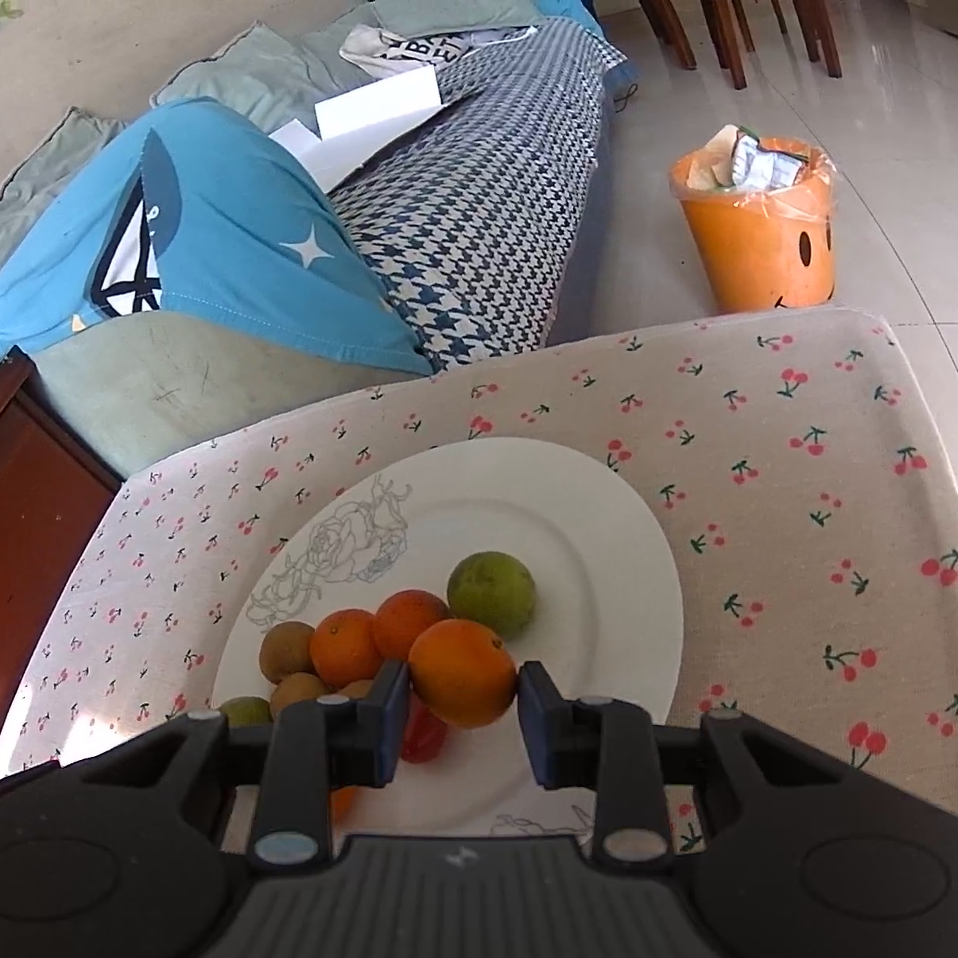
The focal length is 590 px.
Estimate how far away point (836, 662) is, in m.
0.155
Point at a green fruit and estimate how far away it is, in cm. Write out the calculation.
Pixel: (491, 590)
Opposite edges: (453, 572), (534, 609)
Span in the image = √((534 - 453)² + (609 - 572)²) = 89 px
Real span ≈ 3.1 cm
Distance from the camera = focal length · real span / span in the image = 590 · 3.1 / 89 = 20.6 cm
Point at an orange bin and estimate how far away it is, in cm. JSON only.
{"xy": [766, 246], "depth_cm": 52.3}
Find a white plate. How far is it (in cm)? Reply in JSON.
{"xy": [606, 633], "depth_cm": 19.1}
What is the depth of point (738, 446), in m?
0.220
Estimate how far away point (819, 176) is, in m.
0.451
